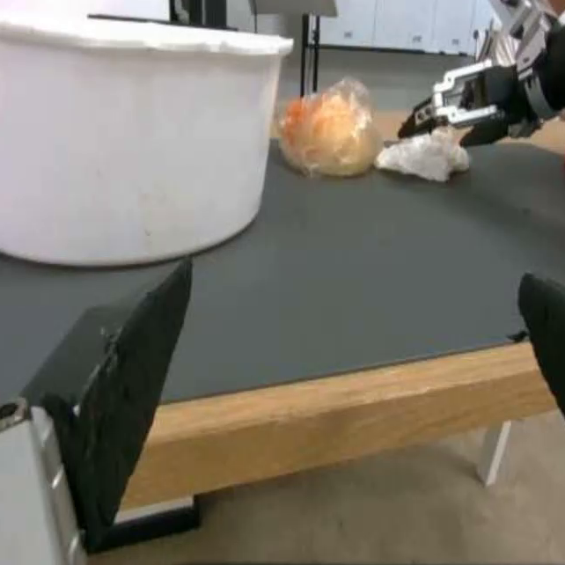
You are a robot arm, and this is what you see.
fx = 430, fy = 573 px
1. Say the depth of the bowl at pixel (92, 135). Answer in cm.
I'd say 19.3 centimetres.
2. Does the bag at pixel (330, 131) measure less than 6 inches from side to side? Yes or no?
yes
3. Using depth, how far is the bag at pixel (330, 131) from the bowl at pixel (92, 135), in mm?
About 235 millimetres apart.
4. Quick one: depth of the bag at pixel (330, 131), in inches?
Depth: 15.4 inches.
